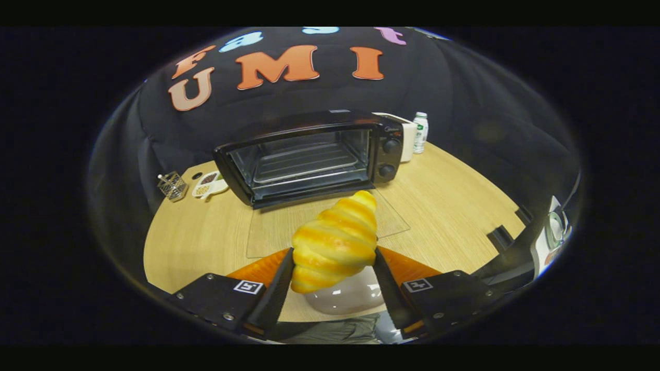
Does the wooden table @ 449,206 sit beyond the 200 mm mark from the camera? yes
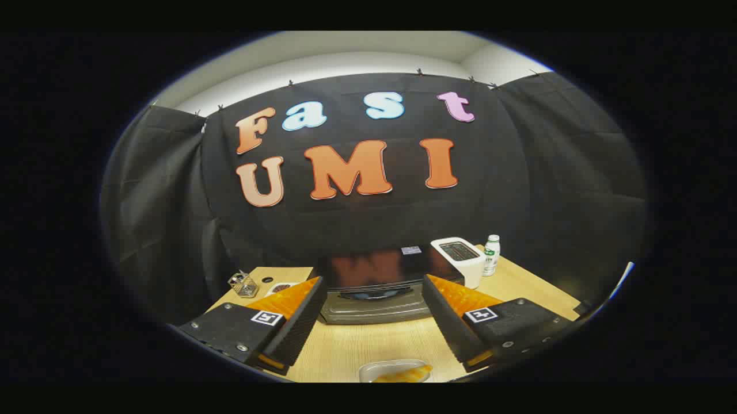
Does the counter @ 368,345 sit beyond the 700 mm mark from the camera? no
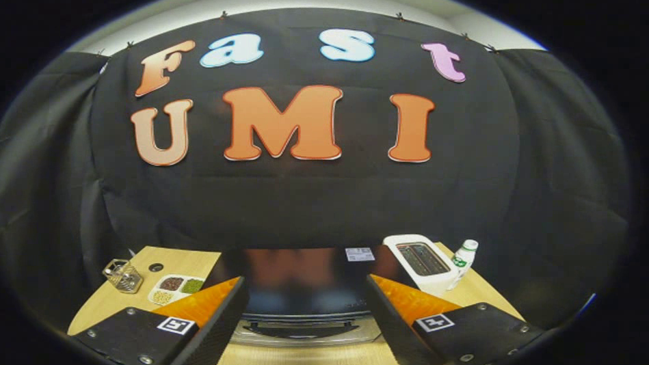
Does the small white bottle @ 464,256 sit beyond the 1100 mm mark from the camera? no
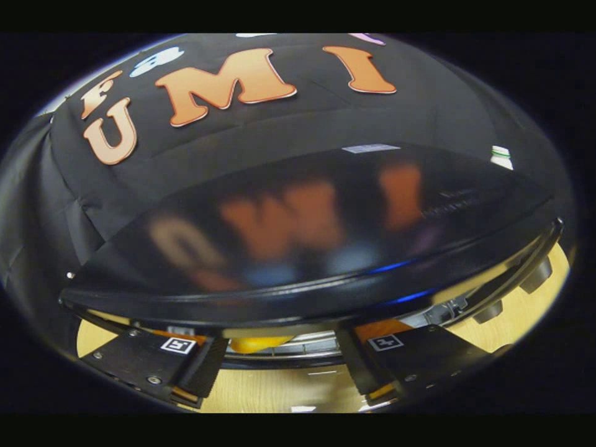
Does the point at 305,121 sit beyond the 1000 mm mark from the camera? no
